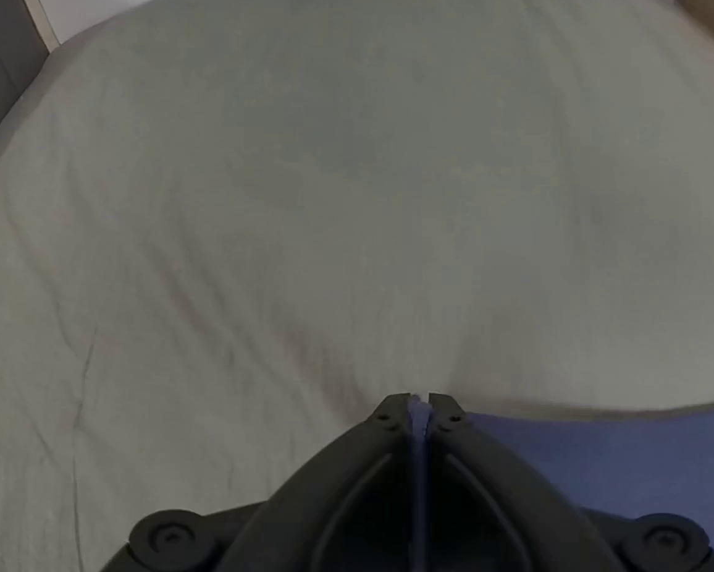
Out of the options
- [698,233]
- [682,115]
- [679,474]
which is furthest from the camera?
[682,115]

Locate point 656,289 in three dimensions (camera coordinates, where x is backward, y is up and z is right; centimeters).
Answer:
(-15.1, -0.7, 16.9)

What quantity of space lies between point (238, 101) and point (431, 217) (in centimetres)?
18.7

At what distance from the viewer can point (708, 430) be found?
0.365 ft

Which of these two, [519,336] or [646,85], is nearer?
[519,336]

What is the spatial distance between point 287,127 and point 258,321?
13.8cm

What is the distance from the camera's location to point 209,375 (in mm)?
161

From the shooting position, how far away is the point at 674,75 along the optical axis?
0.781 feet

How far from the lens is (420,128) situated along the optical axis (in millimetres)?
214

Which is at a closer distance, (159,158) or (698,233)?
(698,233)

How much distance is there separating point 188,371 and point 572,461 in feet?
0.603

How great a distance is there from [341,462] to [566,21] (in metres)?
0.483

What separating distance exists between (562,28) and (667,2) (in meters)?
0.569

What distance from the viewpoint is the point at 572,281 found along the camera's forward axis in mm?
160

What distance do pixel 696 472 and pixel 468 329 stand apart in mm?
151

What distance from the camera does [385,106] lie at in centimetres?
22.7

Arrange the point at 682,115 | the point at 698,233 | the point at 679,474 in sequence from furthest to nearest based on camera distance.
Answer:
the point at 682,115 → the point at 698,233 → the point at 679,474

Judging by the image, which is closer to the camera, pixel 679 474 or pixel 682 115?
pixel 679 474

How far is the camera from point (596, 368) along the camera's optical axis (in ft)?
0.463

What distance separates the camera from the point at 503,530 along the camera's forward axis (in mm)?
56

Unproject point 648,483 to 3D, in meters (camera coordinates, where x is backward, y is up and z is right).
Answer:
(-0.111, -0.101, 0.131)

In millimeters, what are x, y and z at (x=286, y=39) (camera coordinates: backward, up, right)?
(-289, 239, -81)

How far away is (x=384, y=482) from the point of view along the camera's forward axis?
81 millimetres
